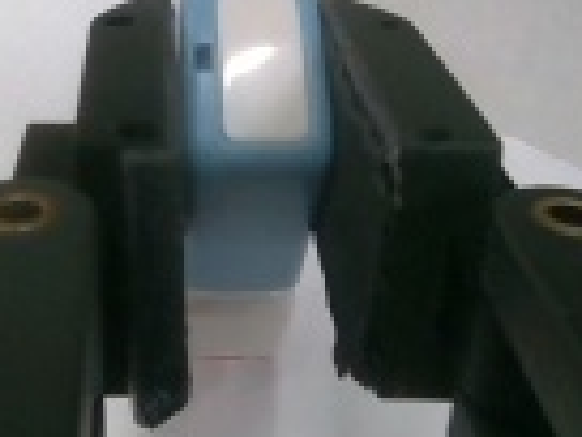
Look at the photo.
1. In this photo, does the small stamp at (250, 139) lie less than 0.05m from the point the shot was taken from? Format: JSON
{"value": false}
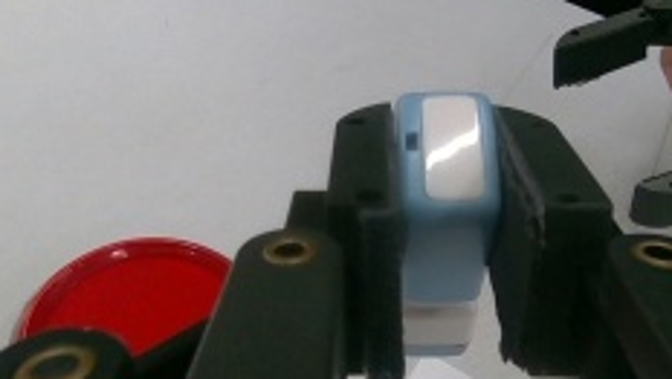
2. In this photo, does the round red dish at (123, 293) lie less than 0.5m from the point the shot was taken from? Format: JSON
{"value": true}
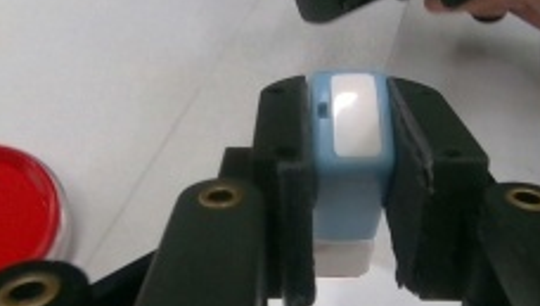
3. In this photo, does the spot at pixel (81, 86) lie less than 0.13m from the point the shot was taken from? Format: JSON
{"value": false}
